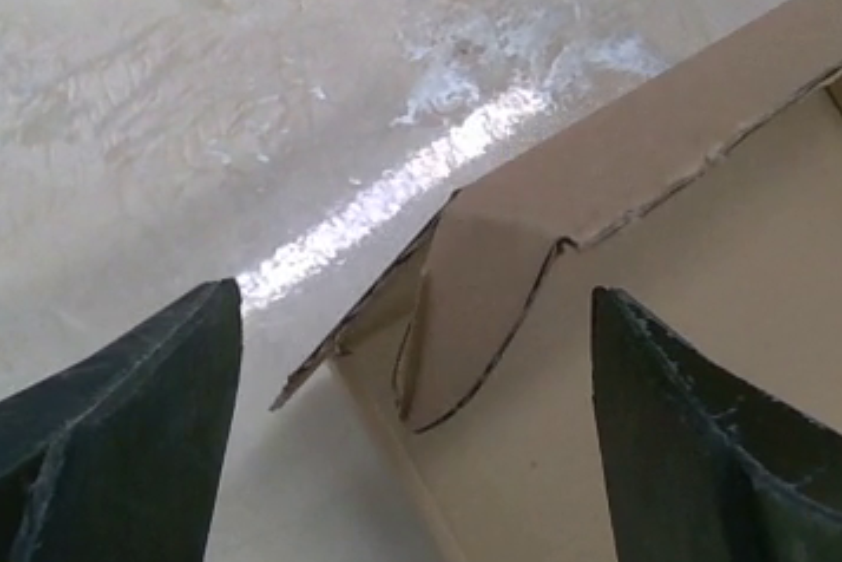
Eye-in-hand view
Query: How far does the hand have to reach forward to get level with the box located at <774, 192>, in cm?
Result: 12.1 cm.
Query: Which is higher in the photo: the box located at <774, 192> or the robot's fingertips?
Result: The box located at <774, 192>.
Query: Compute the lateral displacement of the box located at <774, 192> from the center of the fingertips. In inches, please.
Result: 4.6 in to the right.
